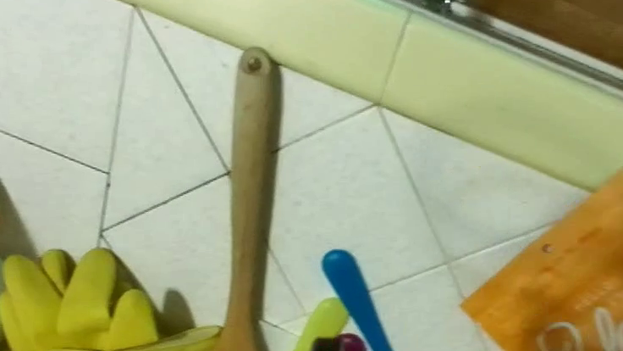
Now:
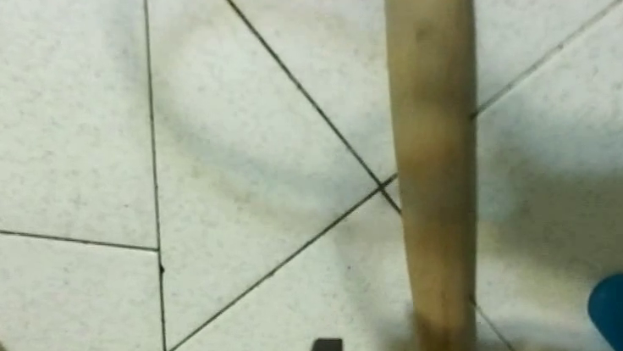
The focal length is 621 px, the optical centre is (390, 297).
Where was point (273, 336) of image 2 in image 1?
[160, 236]
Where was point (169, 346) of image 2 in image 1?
[104, 227]
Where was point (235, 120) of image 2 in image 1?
[160, 120]
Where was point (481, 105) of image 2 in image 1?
[281, 146]
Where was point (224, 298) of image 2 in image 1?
[138, 208]
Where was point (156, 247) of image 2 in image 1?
[107, 172]
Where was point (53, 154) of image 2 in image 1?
[65, 111]
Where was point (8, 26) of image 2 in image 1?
[57, 45]
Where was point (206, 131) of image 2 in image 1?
[144, 121]
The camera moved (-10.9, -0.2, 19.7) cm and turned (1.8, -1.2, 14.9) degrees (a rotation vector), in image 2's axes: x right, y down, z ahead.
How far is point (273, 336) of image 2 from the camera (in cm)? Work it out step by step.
In image 1: (160, 236)
Lens distortion: small
Without the rotation = (160, 236) rotated by (-1.8, 1.2, -14.9) degrees = (169, 315)
Shift in x = 169 - 273 = -104 px
Pixels from centre = 169 - 390 = -221 px
Depth = (focal length * move right - pixels from centre * move ahead) / shift = (621 * (-10.9) - (-221) * 19.7) / (-104) = (-6768.9 - (-4353.7)) / (-104) = -2415.2 / (-104) = 23.2 cm
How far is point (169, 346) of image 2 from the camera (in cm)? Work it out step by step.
In image 1: (104, 227)
Lens distortion: small
Without the rotation = (104, 227) rotated by (-1.8, 1.2, -14.9) degrees = (114, 320)
Shift in x = 114 - 169 = -55 px
Pixels from centre = 114 - 390 = -276 px
Depth = (focal length * move right - pixels from centre * move ahead) / shift = (621 * (-10.9) - (-276) * 19.7) / (-55) = (-6768.9 - (-5437.2)) / (-55) = -1331.7 / (-55) = 24.2 cm
